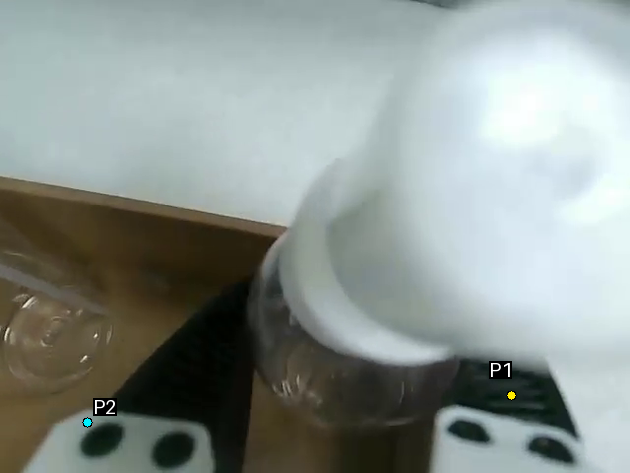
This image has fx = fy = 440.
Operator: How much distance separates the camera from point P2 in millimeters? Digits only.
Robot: 74
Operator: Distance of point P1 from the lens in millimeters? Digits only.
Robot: 86
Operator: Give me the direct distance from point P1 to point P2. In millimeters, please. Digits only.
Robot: 77
